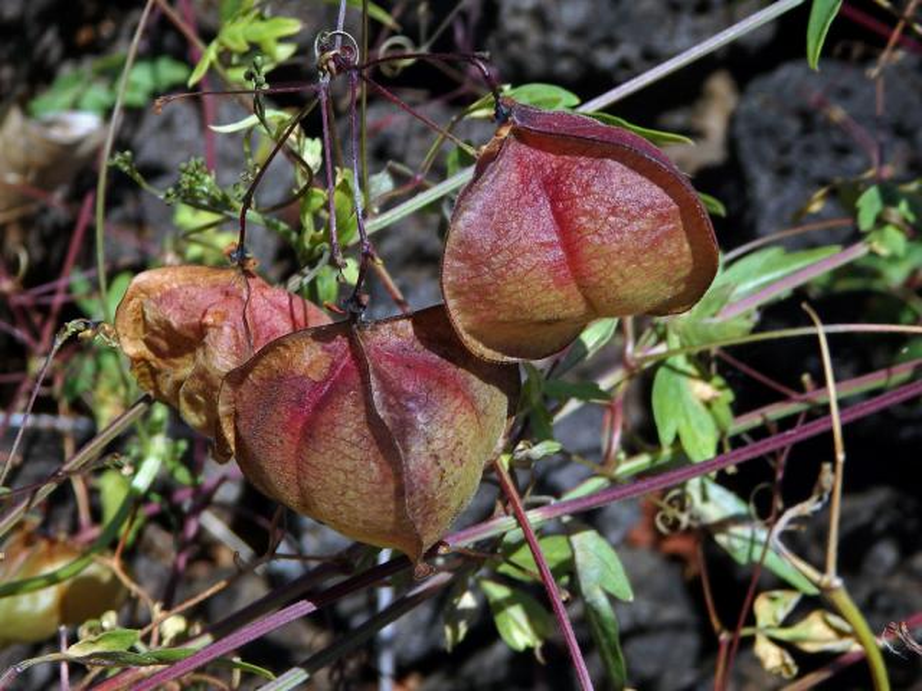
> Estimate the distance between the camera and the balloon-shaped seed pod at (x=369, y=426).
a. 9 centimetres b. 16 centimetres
b
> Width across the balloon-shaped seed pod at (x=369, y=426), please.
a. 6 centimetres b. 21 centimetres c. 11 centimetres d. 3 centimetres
d
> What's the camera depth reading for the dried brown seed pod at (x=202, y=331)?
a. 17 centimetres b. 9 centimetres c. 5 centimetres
a
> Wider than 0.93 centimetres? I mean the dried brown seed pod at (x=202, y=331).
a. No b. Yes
b
